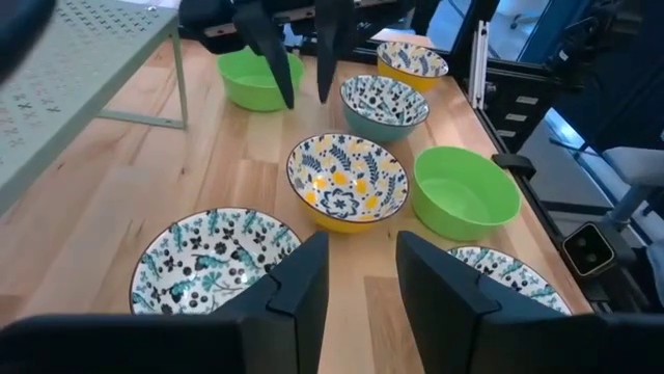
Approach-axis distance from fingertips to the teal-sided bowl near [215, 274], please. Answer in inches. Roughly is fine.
6 in
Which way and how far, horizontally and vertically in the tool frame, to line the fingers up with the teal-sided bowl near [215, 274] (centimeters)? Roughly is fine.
11 cm to the left / 10 cm down
